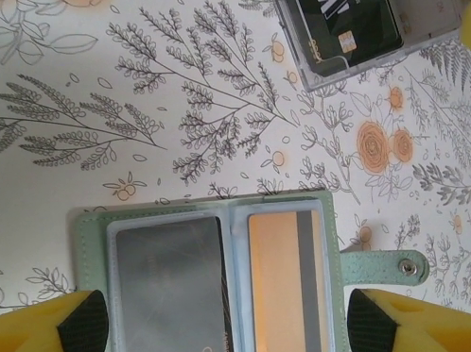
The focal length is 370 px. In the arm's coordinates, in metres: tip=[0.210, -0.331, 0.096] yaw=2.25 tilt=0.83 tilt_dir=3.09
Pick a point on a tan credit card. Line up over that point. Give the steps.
Tan credit card: pixel (287, 243)
Spot straight below the gripper: (124, 275)
Gap right in the image ≈ 0.092 m
Gap up in the image ≈ 0.009 m
Image right, in the arm's axes = (cos(yaw), sin(yaw)) = (cos(2.25), sin(2.25)) = (-0.628, 0.778)
Image up, in the arm's axes = (-sin(yaw), cos(yaw)) = (-0.778, -0.628)
Move = gap right × image right + gap up × image up = 0.092 × (-0.628, 0.778) + 0.009 × (-0.778, -0.628) = (-0.065, 0.066) m
Goal = tip + move = (0.210, -0.331) + (-0.065, 0.066) = (0.145, -0.265) m
Distance to move = √((-0.065)² + 0.066²) = 0.093 m
Lined up already (within 0.02 m)? 0.093 ≥ 0.02, so no
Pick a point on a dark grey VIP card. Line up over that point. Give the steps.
Dark grey VIP card: pixel (171, 266)
Spot straight below the gripper: (124, 275)
Gap right in the image ≈ 0.022 m
Gap up in the image ≈ 0.002 m
Image right, in the arm's axes = (cos(yaw), sin(yaw)) = (cos(2.25), sin(2.25)) = (-0.628, 0.778)
Image up, in the arm's axes = (-sin(yaw), cos(yaw)) = (-0.778, -0.628)
Move = gap right × image right + gap up × image up = 0.022 × (-0.628, 0.778) + 0.002 × (-0.778, -0.628) = (-0.015, 0.016) m
Goal = tip + move = (0.210, -0.331) + (-0.015, 0.016) = (0.195, -0.315) m
Distance to move = √((-0.015)² + 0.016²) = 0.022 m
Lined up already (within 0.02 m)? 0.022 ≥ 0.02, so no
